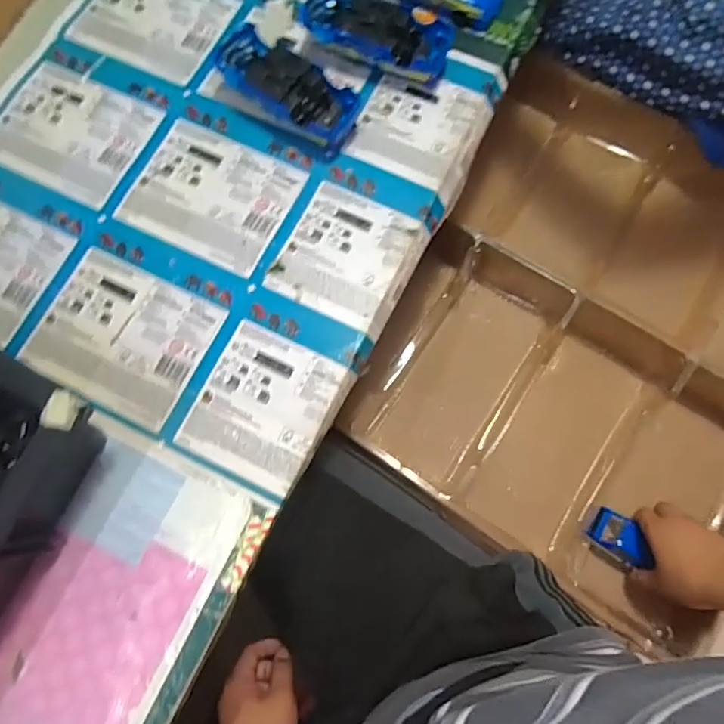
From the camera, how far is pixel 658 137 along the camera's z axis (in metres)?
0.760

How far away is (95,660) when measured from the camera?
356 mm

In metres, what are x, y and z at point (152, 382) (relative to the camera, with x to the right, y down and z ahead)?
(-0.165, 0.016, 0.408)

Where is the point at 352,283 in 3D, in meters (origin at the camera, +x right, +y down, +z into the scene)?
(-0.008, -0.064, 0.427)

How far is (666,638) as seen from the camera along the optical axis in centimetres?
60.7

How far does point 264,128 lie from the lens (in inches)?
18.78

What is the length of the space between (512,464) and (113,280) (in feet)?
1.684

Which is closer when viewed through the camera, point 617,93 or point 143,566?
point 143,566

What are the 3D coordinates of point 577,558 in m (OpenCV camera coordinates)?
(0.260, 0.236, 0.626)

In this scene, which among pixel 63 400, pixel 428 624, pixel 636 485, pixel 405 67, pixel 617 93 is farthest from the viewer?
pixel 617 93

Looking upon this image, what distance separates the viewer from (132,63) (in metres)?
0.505

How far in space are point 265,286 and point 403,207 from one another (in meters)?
0.137

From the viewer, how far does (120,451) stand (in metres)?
0.389

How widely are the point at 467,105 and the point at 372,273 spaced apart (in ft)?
0.638

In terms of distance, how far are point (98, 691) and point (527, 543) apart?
47.9 centimetres

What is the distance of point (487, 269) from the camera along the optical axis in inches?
28.38

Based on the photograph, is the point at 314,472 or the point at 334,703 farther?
the point at 314,472

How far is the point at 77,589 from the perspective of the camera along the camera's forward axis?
1.209 feet

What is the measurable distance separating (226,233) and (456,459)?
0.408 metres

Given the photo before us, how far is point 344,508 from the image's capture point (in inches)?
19.08

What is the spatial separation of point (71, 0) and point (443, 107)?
15.85 inches

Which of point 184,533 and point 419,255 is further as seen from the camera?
point 419,255

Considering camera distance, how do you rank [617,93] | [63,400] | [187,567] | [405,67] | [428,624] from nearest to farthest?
[63,400] → [187,567] → [428,624] → [405,67] → [617,93]
